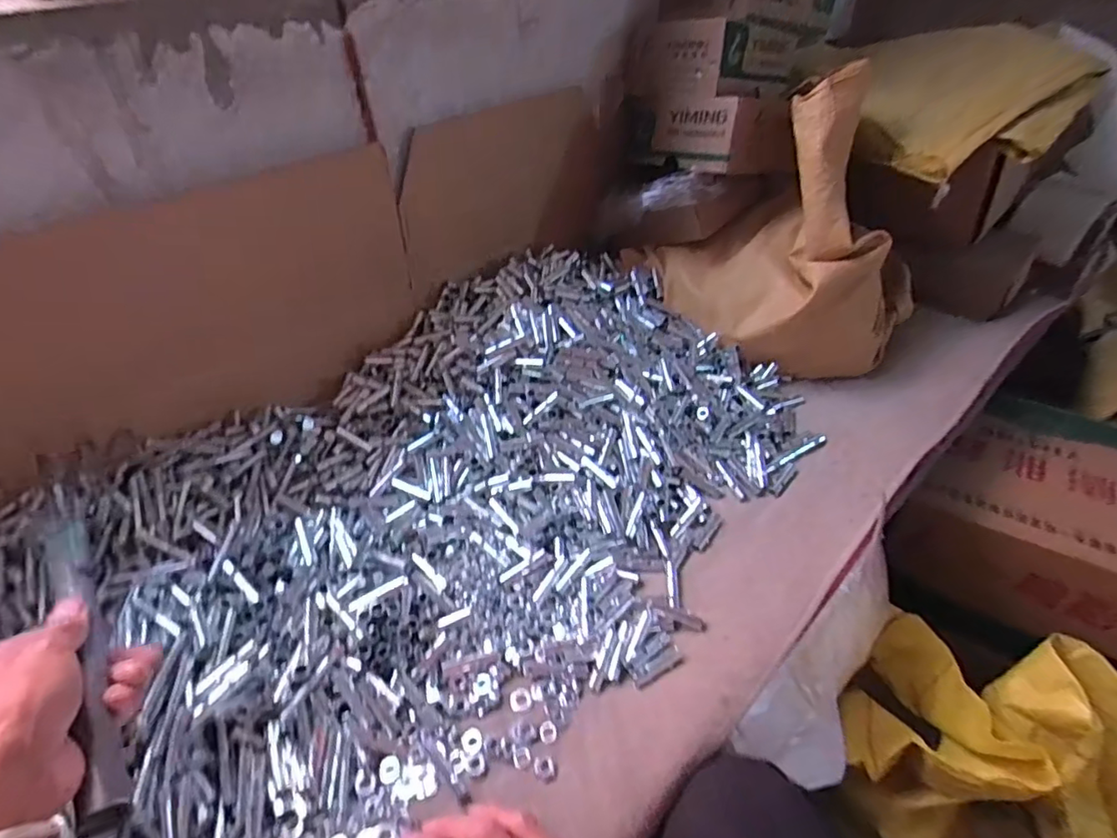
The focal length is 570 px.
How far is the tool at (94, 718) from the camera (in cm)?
32.8
